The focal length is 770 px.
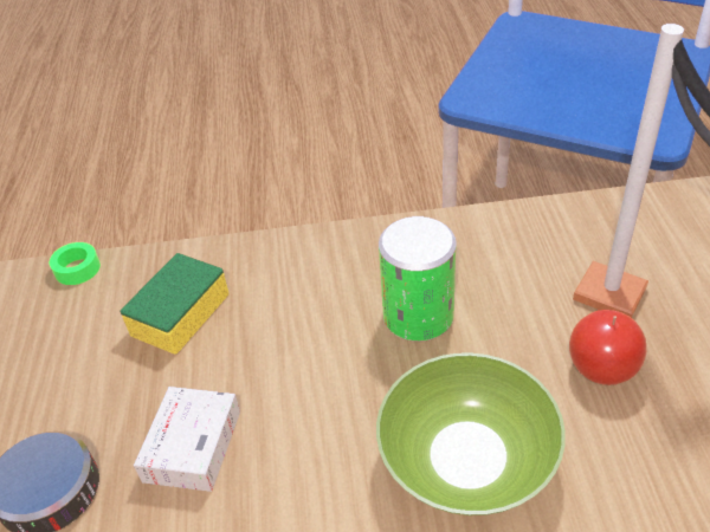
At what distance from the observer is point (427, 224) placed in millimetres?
744

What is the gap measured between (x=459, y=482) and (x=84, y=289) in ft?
1.54

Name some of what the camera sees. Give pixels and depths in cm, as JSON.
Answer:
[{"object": "can", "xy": [418, 278], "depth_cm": 71.3}, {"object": "sponge", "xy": [175, 303], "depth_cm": 78.9}]

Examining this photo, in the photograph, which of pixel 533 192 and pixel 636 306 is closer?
pixel 636 306

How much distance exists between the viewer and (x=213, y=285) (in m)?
0.81

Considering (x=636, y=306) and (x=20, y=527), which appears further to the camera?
(x=636, y=306)

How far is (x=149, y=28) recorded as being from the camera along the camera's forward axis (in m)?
2.62

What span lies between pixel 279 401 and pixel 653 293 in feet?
1.34

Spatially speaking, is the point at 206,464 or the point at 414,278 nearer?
the point at 206,464

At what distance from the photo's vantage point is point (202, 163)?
2.06 metres

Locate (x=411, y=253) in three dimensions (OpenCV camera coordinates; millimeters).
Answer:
(53, -12, 716)

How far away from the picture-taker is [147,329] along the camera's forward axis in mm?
783

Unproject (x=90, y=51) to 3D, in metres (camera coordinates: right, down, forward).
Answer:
(-0.846, -0.690, 2.527)

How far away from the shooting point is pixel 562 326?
2.565 ft

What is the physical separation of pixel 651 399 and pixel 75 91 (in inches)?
82.21

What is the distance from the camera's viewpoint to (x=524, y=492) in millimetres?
627

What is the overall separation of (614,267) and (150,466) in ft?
1.57

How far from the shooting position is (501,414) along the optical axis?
0.70 metres
